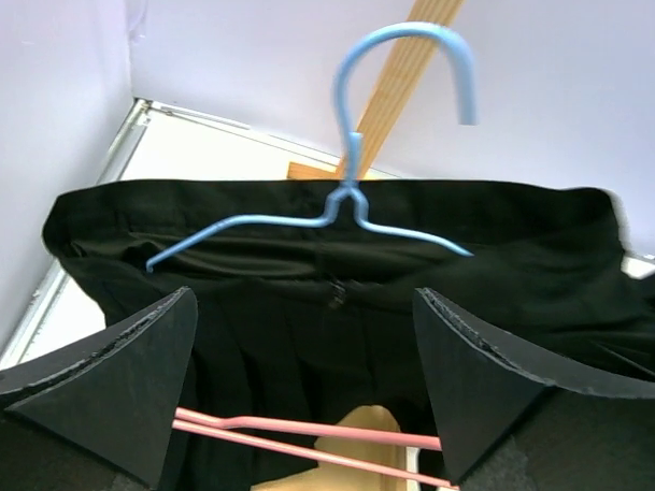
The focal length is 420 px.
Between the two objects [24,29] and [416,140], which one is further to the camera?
[416,140]

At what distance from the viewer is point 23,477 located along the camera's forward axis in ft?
0.22

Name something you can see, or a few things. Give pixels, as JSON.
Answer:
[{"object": "blue hanger", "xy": [352, 160]}]

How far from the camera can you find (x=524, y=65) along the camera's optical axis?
0.63 metres

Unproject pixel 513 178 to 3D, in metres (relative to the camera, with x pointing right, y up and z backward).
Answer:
(0.359, 0.128, -0.819)

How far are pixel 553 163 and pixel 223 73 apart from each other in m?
0.61

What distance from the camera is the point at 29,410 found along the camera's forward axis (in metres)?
0.07

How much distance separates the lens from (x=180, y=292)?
138 mm

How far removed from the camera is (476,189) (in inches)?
10.17

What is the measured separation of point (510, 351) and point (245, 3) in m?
0.66

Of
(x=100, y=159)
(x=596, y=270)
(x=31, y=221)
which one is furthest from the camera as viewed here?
(x=100, y=159)

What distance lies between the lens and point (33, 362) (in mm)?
83

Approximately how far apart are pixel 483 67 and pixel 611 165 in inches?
12.99

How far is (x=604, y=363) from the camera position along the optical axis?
0.815 ft

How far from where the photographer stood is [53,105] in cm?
51.2

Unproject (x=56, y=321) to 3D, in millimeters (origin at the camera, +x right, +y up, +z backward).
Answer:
(-352, -99, -537)

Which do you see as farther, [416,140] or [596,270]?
[416,140]

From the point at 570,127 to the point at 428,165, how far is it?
0.24m
